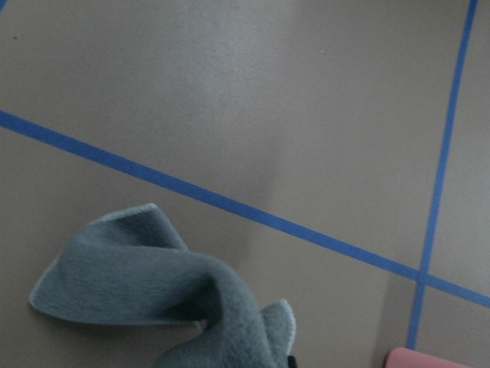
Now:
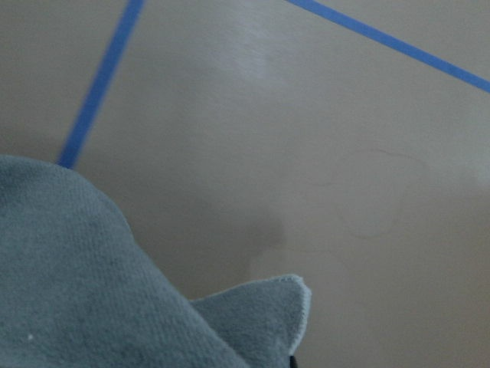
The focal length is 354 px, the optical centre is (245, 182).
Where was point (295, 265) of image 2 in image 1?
out of view
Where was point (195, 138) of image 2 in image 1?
out of view
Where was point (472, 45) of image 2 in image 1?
[296, 192]
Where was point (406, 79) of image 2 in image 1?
[210, 233]
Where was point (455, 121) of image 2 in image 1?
[265, 278]
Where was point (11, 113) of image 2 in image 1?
out of view
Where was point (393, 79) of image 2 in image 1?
[194, 234]
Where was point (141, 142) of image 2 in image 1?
out of view
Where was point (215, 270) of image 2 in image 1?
out of view
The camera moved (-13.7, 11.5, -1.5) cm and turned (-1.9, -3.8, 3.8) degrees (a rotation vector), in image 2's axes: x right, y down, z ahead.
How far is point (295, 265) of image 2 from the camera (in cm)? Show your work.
In image 1: out of view, so can't triangulate
Estimated depth ≈ 24.5 cm
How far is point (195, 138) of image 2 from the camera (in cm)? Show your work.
In image 1: out of view, so can't triangulate
Estimated depth ≈ 24.0 cm
